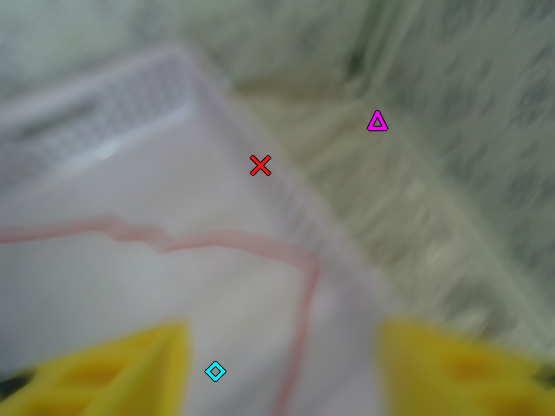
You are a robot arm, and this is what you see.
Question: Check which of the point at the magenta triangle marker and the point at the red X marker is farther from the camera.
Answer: point at the magenta triangle marker

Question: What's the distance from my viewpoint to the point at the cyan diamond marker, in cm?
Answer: 27.2

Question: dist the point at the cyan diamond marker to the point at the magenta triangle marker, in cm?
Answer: 32.6

